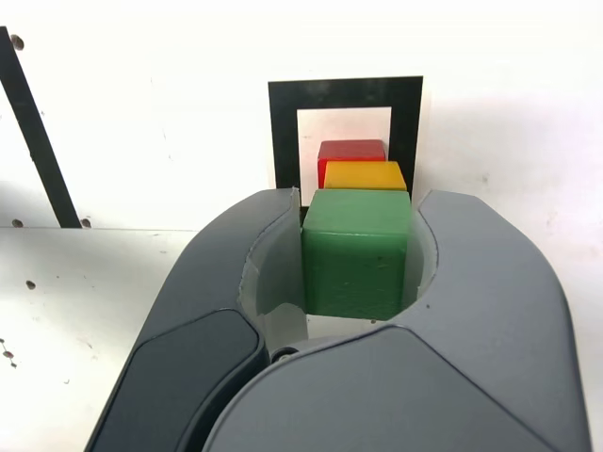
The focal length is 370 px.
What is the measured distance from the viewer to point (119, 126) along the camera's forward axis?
0.263 meters

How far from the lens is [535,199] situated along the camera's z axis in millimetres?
254

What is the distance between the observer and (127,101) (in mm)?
253

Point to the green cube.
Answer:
(356,252)

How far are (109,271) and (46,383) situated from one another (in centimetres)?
20.3

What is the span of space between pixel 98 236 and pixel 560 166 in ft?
1.160

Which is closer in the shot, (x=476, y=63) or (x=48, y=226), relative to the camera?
(x=476, y=63)

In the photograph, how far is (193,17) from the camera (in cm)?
22.4

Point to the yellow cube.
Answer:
(364,175)

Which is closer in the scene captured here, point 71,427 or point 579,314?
point 579,314

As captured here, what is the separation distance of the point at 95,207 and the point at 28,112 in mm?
81

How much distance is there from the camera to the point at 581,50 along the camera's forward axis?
21.0 centimetres

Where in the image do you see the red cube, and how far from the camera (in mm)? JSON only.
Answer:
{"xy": [352, 151], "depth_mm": 226}

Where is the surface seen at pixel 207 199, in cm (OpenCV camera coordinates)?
(-7.0, -2.1, 28.2)

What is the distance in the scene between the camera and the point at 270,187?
278mm

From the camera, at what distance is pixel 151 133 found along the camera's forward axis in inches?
10.32

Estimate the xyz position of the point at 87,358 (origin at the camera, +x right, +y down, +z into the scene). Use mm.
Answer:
(-224, 140, 386)

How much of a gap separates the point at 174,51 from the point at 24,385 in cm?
42.4

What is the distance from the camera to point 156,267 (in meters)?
0.318

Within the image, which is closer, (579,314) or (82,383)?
(579,314)
